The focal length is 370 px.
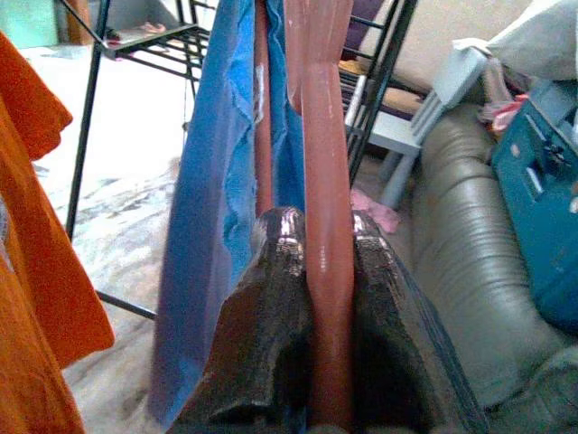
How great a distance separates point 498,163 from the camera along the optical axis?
92.6 cm

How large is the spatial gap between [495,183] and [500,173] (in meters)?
0.031

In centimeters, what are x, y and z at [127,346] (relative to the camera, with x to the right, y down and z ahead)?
(-37.4, 30.6, 83.7)

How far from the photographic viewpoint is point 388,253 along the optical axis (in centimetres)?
7.2

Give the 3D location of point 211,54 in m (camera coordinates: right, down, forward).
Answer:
(-0.041, -0.082, 0.189)

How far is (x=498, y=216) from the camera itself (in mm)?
780

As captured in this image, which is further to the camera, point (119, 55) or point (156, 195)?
point (156, 195)

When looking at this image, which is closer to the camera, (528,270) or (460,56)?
(528,270)

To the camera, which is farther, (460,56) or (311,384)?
(460,56)

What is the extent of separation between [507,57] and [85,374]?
1114 millimetres

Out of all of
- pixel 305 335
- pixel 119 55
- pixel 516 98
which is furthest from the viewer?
pixel 516 98

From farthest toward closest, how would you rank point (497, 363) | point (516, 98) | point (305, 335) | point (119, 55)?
point (516, 98), point (119, 55), point (497, 363), point (305, 335)

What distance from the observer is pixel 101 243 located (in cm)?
105.1

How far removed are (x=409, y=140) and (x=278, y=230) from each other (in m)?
1.427

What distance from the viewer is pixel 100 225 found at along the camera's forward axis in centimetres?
110.7

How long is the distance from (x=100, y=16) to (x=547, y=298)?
0.922 m

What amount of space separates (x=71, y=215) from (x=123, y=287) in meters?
0.241

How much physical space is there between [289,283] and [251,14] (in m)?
0.141

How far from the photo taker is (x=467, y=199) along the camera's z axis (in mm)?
883

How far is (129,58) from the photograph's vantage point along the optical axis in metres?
0.770

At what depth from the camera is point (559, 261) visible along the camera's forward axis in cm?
56.1

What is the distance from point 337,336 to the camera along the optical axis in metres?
0.065

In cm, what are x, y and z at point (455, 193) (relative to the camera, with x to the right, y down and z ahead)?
(42.2, -5.2, 93.7)
